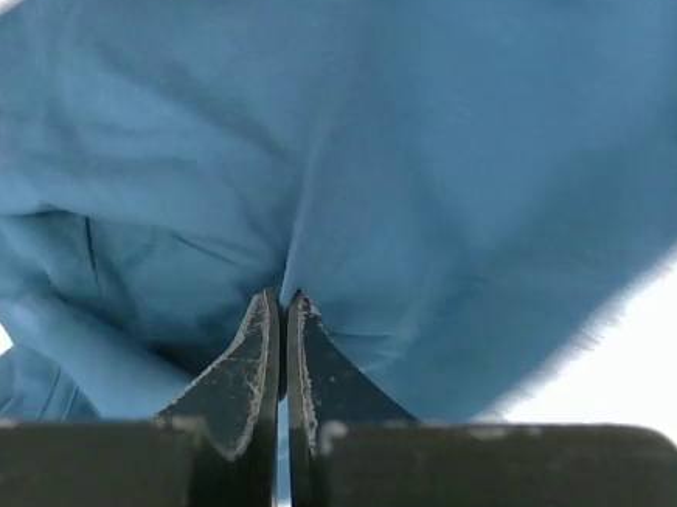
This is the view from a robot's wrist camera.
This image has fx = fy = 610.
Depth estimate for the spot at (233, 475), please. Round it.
About 4cm
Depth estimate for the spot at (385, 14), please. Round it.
About 22cm
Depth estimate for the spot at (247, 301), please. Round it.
About 23cm
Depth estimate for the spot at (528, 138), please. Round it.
About 23cm
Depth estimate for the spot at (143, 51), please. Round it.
About 22cm
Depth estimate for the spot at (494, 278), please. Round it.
About 24cm
